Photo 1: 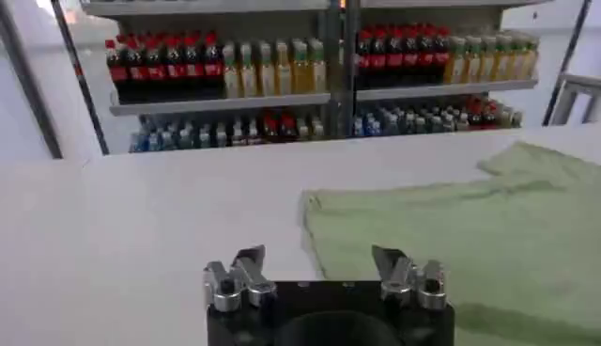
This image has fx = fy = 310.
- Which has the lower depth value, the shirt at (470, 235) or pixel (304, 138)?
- The shirt at (470, 235).
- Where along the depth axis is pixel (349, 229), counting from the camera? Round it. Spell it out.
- Thirty-nine centimetres.
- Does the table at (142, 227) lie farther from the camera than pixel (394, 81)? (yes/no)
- No.
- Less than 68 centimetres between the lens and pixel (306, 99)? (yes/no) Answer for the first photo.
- No.
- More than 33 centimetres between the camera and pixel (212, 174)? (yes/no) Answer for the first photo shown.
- Yes.
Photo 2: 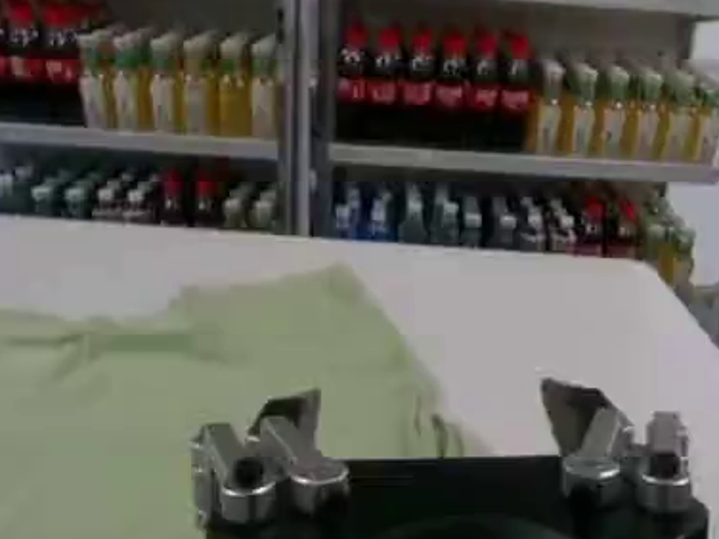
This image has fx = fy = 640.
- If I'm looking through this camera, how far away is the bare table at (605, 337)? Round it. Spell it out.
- Fifty-four centimetres.
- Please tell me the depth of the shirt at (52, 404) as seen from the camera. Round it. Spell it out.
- Forty-four centimetres.
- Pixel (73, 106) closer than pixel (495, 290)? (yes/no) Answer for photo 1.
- No.
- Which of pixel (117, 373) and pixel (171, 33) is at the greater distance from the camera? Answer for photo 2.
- Pixel (171, 33).
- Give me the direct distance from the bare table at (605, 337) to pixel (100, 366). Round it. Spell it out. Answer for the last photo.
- Forty-one centimetres.
